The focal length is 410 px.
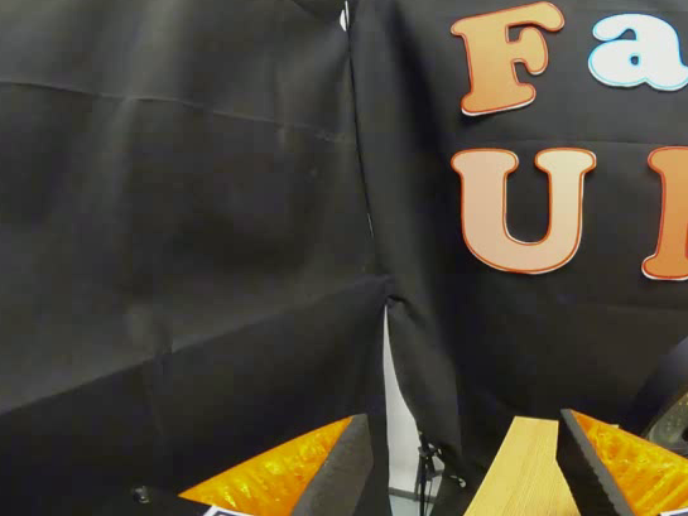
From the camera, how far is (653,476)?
0.241 feet

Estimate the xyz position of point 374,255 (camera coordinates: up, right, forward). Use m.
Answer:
(0.007, 0.079, 1.053)

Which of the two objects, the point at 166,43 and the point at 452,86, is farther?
the point at 452,86

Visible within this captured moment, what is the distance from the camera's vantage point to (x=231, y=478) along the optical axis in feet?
0.353

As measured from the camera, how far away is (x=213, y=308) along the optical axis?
62.4 centimetres

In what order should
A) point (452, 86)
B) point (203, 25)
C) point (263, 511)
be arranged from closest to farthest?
1. point (263, 511)
2. point (203, 25)
3. point (452, 86)

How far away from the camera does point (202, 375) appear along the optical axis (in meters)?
0.584

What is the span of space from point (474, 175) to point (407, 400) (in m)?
0.742

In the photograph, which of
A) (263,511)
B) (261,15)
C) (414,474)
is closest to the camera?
(263,511)

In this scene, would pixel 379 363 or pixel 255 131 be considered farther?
pixel 379 363

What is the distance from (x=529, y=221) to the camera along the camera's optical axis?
2.692ft

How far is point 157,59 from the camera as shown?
52.0 cm

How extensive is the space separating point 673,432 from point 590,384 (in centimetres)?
55.0

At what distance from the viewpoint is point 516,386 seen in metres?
0.931

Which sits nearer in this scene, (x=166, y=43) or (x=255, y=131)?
(x=166, y=43)

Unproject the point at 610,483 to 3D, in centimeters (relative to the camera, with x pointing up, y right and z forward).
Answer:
(-7.4, 6.8, 7.8)

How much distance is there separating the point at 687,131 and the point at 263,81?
2.927 ft

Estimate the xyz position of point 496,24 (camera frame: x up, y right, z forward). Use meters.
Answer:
(0.657, 0.331, 0.783)

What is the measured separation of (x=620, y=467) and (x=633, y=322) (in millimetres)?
814

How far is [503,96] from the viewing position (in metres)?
0.805

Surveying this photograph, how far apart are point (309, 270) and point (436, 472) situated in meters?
0.944

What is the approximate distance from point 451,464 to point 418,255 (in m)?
0.813

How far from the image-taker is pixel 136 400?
19.01 inches
